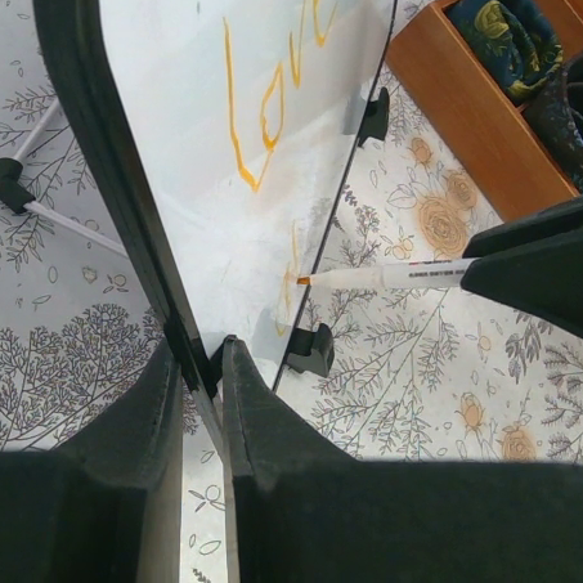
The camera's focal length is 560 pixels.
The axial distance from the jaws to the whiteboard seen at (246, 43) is 30 millimeters.
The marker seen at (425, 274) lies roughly 100 millimeters from the fingertips.
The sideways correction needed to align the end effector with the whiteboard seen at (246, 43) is 9 millimeters to the right.
